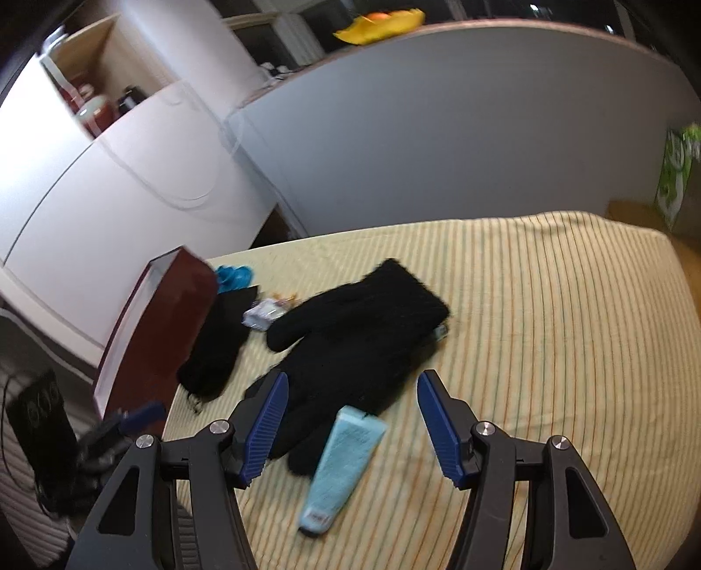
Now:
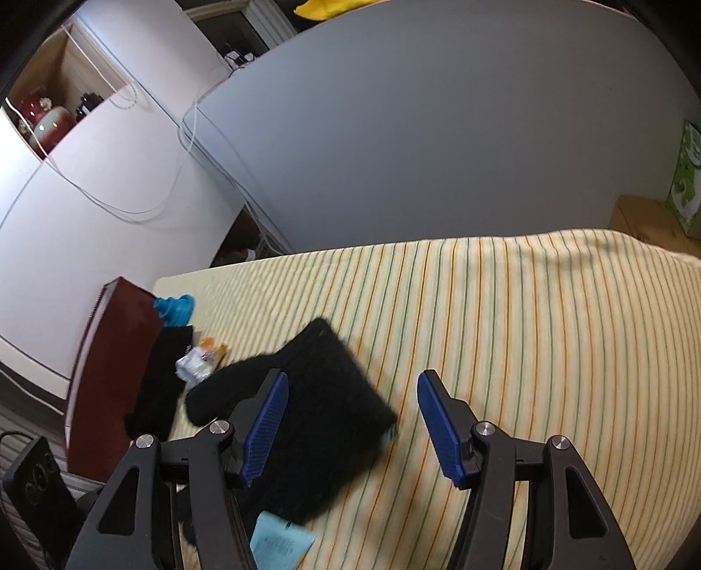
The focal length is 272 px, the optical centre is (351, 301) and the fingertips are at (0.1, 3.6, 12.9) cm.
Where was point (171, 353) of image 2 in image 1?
[236, 308]
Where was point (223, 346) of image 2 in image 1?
[294, 296]
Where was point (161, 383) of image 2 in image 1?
[218, 340]
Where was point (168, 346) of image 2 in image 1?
[232, 304]
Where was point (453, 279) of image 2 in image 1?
[473, 242]
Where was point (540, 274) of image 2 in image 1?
[530, 239]
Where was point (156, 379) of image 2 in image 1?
[212, 336]
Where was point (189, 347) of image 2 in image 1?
[255, 302]
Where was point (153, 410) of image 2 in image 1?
[212, 359]
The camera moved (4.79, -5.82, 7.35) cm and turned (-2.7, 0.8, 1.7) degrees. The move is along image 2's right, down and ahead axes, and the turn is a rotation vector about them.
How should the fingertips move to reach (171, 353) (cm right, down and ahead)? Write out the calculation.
In image 1: (236, 308)
Lens distortion: too large to triangulate
Depth by eye ≈ 24.7 cm
Right of the camera ≈ -19.7 cm
Down from the camera ≈ 5.7 cm
Offset = (right, down, depth) − fingertips = (-19.7, 5.7, 24.7) − (0.1, 3.6, 12.9) = (-19.8, 2.1, 11.8) cm
Is that point where the fingertips would close? no
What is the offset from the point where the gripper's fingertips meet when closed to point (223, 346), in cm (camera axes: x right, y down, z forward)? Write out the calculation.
In image 1: (294, 296)
Lens distortion: too large to triangulate
Depth by eye ≈ 22.8 cm
Right of the camera ≈ -11.8 cm
Down from the camera ≈ 4.1 cm
Offset = (right, down, depth) − fingertips = (-11.8, 4.1, 22.8) − (0.1, 3.6, 12.9) = (-11.9, 0.5, 9.9) cm
Is that point where the fingertips would close? no
